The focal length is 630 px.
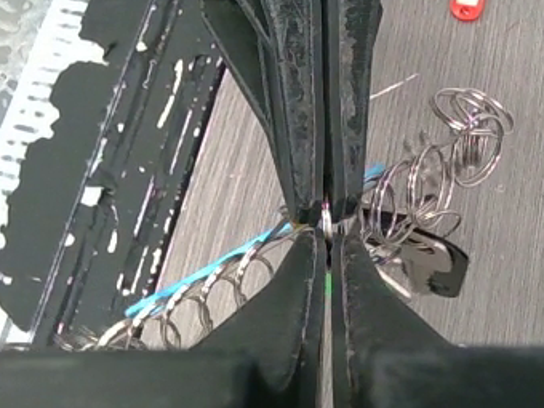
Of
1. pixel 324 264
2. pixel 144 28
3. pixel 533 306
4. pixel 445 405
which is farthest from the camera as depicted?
pixel 144 28

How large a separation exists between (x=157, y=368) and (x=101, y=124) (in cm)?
40.6

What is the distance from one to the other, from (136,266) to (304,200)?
281 millimetres

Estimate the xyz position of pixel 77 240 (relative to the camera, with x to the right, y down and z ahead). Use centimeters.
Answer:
(-12.0, 2.2, 40.7)

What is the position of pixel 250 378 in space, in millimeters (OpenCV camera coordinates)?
(-1, 11, 42)

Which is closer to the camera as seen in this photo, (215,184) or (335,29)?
(335,29)

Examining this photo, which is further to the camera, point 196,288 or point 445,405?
point 196,288

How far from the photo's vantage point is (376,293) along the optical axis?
0.103m

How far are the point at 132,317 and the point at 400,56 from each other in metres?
0.242

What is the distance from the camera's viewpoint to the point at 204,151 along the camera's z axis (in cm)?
41.6

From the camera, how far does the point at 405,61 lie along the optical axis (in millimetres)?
420

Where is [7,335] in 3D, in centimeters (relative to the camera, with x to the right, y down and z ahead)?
(-15.7, 7.8, 39.6)

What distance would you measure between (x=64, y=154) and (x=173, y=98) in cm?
7.8

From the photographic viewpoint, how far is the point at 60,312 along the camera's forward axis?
0.397m

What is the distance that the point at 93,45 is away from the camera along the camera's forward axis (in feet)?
1.434

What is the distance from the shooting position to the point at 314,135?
0.133m

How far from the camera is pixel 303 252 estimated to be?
0.129 meters

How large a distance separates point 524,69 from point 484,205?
0.102 m

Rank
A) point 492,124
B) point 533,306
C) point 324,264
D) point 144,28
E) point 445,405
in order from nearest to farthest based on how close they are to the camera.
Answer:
point 445,405
point 324,264
point 533,306
point 492,124
point 144,28

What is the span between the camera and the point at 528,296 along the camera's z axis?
0.377m

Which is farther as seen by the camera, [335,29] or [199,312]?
[199,312]

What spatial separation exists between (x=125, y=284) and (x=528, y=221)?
10.05 inches

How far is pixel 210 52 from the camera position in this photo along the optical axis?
0.432 m
